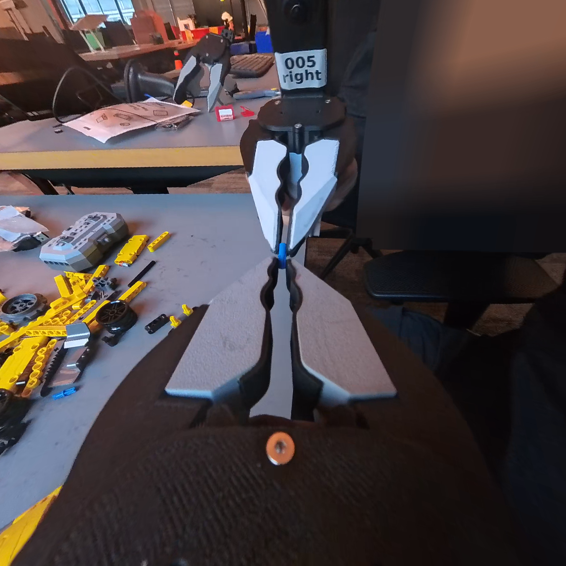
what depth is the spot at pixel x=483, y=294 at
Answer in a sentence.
Seen from the camera, the spot at pixel x=483, y=294 lies at a depth of 29.2 centimeters.

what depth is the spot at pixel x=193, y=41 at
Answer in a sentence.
Seen from the camera, the spot at pixel x=193, y=41 lies at a depth of 362.1 centimeters.

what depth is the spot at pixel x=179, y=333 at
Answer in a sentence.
Seen from the camera, the spot at pixel x=179, y=333 lies at a depth of 8.2 centimeters.

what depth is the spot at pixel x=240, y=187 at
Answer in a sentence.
Seen from the camera, the spot at pixel x=240, y=187 lies at a depth of 176.3 centimeters.

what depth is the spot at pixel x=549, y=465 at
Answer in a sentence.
Seen from the camera, the spot at pixel x=549, y=465 lies at a depth of 13.4 centimeters.

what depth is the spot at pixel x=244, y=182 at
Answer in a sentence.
Seen from the camera, the spot at pixel x=244, y=182 lies at a depth of 186.4 centimeters.

